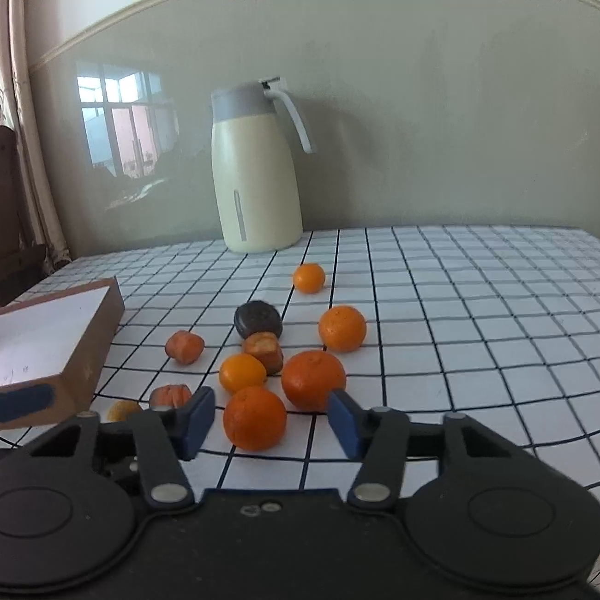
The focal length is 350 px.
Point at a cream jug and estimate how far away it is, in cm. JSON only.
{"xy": [255, 176], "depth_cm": 48.5}
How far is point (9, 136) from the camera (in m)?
0.58
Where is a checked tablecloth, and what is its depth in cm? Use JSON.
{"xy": [488, 323], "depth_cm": 27.9}
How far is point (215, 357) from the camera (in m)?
0.30
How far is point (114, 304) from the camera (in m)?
0.39
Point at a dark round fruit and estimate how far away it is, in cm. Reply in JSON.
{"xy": [258, 319], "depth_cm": 30.4}
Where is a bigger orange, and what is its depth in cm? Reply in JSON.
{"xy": [314, 379], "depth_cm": 21.1}
